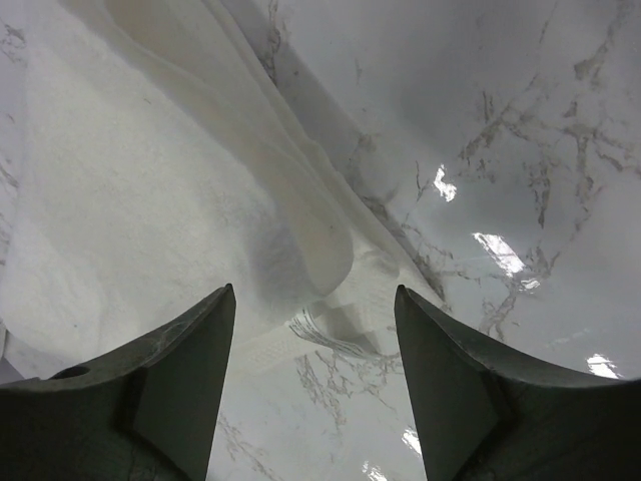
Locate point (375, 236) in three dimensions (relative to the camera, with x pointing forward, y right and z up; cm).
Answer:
(17.4, 2.5, 0.2)

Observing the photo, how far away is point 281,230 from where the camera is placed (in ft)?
0.515

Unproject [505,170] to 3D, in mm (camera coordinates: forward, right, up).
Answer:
(142, 68, 26)

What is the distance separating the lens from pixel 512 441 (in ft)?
0.201

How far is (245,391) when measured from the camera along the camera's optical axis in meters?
0.317

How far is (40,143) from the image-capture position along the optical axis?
0.222 meters

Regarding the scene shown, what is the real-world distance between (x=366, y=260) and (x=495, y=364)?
100 millimetres

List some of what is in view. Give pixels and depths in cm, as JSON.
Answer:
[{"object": "white towel", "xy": [130, 200], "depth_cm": 21.5}]

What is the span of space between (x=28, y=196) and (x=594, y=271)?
329 mm

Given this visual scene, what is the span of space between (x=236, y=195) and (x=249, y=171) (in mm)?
16

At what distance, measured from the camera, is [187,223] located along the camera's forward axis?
0.199 meters

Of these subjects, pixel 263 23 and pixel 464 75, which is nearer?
pixel 464 75

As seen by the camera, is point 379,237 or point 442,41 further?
point 379,237

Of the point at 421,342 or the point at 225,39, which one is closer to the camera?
the point at 421,342

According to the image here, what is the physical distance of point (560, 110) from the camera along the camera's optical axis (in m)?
0.125

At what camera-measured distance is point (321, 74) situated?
0.519 feet

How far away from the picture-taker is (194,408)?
10.1cm

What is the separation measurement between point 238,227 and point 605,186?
0.457 feet
